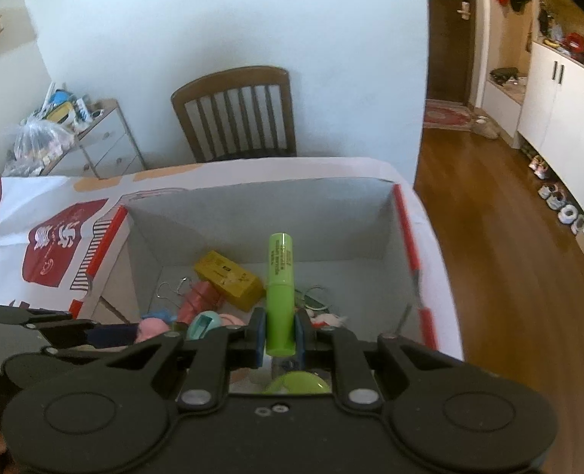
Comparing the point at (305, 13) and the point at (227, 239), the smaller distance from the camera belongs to the point at (227, 239).
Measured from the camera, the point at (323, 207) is 26.5 centimetres away.
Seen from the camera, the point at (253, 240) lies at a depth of 30.2 centimetres.
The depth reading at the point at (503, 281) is 107.5 centimetres.
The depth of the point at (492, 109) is 193.6 centimetres.
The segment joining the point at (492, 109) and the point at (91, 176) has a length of 299.5 centimetres.
